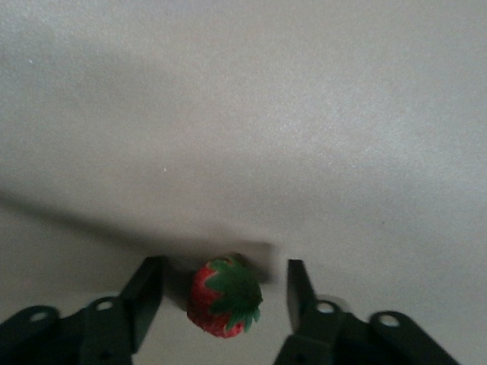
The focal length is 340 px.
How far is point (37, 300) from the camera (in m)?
0.147
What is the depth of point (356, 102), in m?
0.157
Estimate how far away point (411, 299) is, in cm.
18.2
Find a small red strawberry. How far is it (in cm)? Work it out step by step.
Pixel: (226, 295)
Edge pixels: (200, 327), (249, 270)
Apparent size = √((249 − 200)² + (327 − 270)²) = 75 px
Physical size ≈ 3.1 cm
Distance from the camera = focal length × physical size ÷ apparent size = 340 × 3.1 ÷ 75 = 14.1 cm
